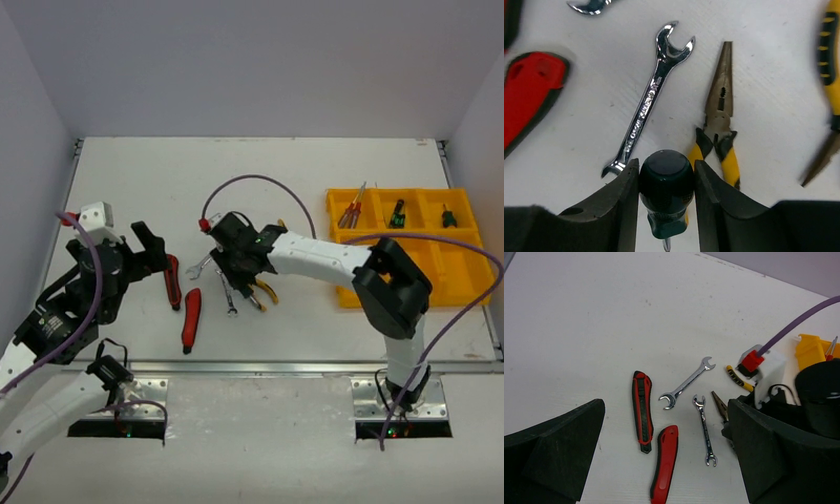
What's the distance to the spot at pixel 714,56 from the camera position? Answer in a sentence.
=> The scene depth at the spot at pixel 714,56 is 18.6 centimeters.
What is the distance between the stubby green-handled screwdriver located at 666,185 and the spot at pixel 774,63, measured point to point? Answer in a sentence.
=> The straight-line distance between the stubby green-handled screwdriver located at 666,185 and the spot at pixel 774,63 is 12.8 centimeters.
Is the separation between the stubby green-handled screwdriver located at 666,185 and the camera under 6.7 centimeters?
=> no
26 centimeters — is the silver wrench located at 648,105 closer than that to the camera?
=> yes
